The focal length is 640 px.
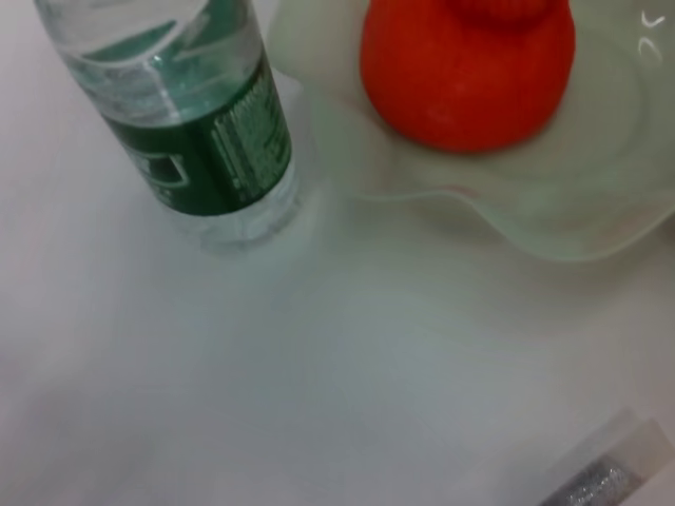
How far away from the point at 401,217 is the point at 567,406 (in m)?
0.097

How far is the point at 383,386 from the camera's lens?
23.3 centimetres

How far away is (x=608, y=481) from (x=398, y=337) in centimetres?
8.3

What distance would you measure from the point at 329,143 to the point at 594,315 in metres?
0.116

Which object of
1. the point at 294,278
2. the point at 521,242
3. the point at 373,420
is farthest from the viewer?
the point at 294,278

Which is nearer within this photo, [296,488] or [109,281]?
[296,488]

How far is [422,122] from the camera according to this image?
0.254 meters

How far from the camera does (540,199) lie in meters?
0.260

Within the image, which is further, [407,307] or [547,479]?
[407,307]

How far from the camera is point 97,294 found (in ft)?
0.872

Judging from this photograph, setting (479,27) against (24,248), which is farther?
(24,248)

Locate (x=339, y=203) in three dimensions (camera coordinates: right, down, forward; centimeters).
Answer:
(-0.2, -2.2, 27.4)

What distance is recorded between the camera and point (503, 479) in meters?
0.213

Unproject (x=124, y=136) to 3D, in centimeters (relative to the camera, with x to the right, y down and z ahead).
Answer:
(-7.1, -3.8, 20.9)

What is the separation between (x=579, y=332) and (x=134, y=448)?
0.167 m

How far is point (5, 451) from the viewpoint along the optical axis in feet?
0.779

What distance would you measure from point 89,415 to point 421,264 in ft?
0.456

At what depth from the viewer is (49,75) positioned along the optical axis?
33.3cm

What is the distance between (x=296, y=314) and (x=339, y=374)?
30 mm

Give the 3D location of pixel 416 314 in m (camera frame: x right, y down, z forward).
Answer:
(0.027, 0.023, 0.245)

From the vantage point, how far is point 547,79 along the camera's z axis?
0.248m

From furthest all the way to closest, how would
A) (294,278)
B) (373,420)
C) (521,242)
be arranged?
(294,278)
(373,420)
(521,242)

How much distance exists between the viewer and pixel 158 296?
0.859 ft
